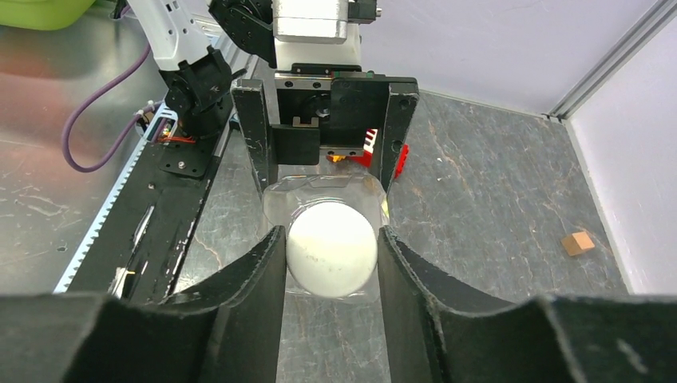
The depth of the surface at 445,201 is 59.8 cm.
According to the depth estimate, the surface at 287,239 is 14.2 cm from the camera.
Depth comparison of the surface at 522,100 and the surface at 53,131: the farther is the surface at 522,100.
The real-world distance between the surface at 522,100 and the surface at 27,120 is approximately 98.2 cm.
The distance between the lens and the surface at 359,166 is 51.7 cm.
